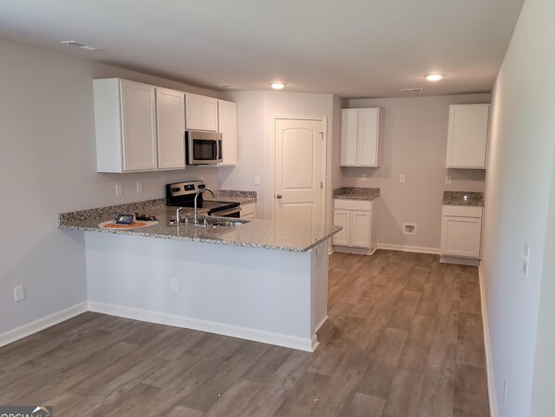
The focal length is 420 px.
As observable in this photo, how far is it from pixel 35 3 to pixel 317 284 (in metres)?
2.73

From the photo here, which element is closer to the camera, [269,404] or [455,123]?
[269,404]

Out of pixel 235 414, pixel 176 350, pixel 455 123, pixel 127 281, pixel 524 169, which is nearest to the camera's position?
pixel 524 169

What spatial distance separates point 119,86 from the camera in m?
3.84

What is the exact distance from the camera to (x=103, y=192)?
4134 mm

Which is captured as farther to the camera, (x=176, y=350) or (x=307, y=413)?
(x=176, y=350)

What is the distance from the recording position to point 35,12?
2.55 meters

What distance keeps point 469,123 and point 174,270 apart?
4321 mm

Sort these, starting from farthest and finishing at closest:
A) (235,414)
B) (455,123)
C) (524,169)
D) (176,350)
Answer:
(455,123) > (176,350) > (235,414) > (524,169)

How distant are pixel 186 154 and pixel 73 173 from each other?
1330 millimetres

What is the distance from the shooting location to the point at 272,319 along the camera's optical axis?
3.43m

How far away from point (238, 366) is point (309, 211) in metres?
3.31

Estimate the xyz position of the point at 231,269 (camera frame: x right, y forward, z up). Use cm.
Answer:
(-39, 351, -51)

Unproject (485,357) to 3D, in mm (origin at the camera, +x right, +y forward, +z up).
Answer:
(1584, 3184, -1133)

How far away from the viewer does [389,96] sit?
20.3 ft

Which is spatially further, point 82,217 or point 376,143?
point 376,143

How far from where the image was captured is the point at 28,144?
3.41 meters

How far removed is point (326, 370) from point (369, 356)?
409mm

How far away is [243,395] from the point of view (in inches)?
106

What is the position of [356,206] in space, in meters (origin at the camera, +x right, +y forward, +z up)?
(1.18, 6.23, 0.03)

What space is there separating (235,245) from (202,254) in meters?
0.53

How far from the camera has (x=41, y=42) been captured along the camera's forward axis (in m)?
3.24

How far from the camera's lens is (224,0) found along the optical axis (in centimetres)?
231
